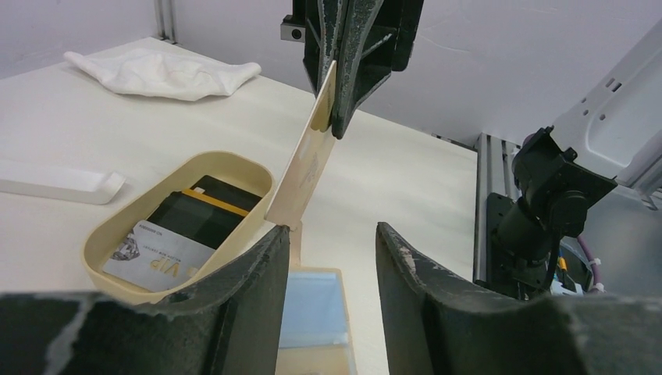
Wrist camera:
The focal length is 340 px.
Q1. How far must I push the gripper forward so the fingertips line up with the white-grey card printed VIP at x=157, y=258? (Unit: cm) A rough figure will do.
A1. Something like 7 cm.

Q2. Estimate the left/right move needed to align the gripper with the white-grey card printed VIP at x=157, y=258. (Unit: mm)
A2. 160 mm left, more or less.

